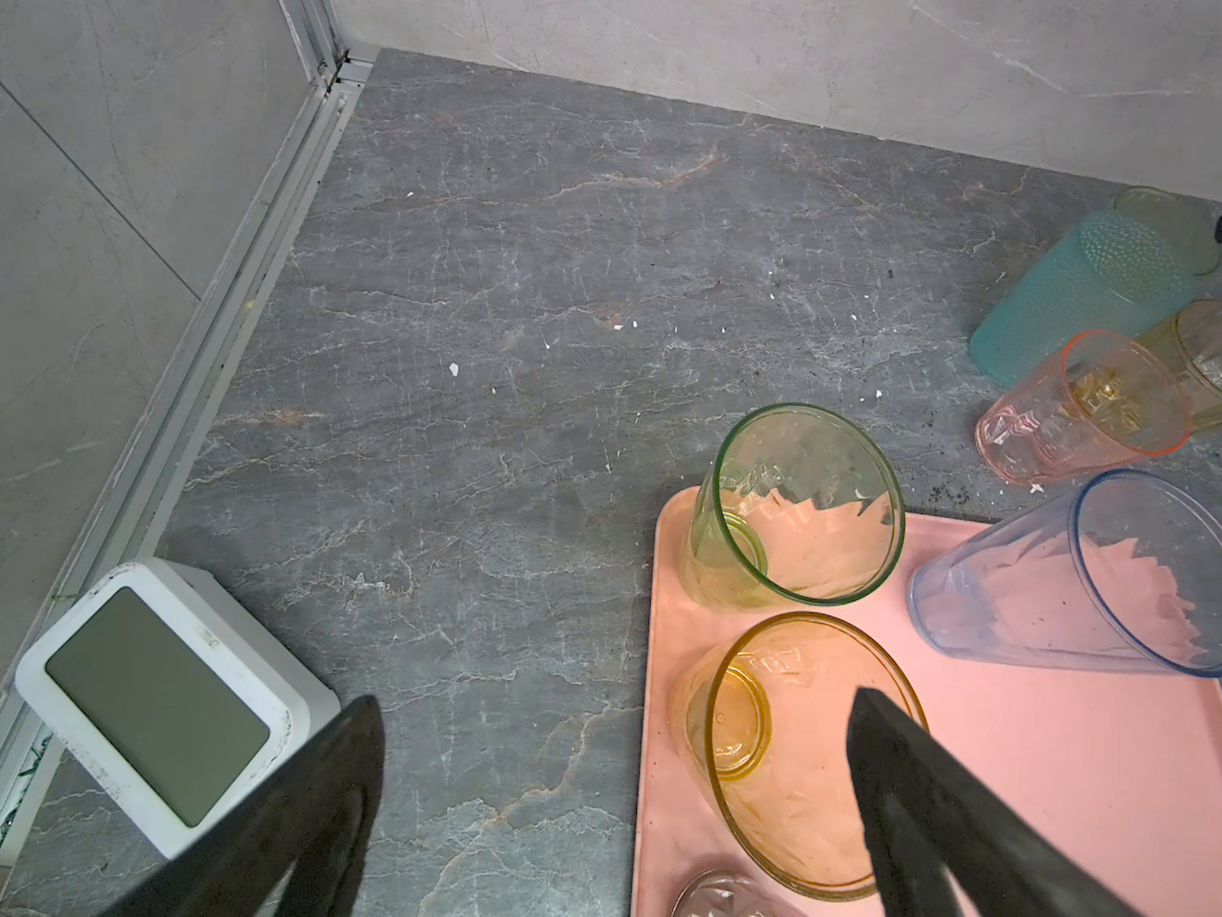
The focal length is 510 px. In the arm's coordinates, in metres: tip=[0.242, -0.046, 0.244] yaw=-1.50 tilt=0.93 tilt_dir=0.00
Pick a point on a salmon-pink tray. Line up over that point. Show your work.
Salmon-pink tray: at (1111, 756)
Where the gripper would land: (577, 713)
Gap right in the picture ≈ 0.336 m
Gap up in the picture ≈ -0.027 m
Picture right, in the arm's axes = (cos(yaw), sin(yaw)) = (cos(-1.50), sin(-1.50)) = (0.071, -0.997)
Picture up, in the arm's axes = (-sin(yaw), cos(yaw)) = (0.997, 0.071)
Move = gap right × picture right + gap up × picture up = 0.336 × (0.071, -0.997) + (-0.027) × (0.997, 0.071) = (-0.003, -0.337) m
New position = tip + move = (0.242, -0.046) + (-0.003, -0.337) = (0.239, -0.383) m
Distance to move = √((-0.003)² + (-0.337)²) = 0.337 m
Lined up already (within 0.02 m)? 0.337 ≥ 0.02, so no
